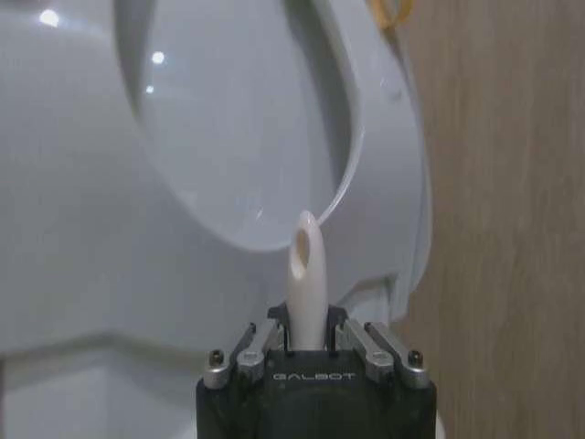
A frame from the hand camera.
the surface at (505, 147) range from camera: 53 cm
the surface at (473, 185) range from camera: 57 cm
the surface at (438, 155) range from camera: 63 cm
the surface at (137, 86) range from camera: 24 cm
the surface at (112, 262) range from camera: 16 cm
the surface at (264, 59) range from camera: 32 cm
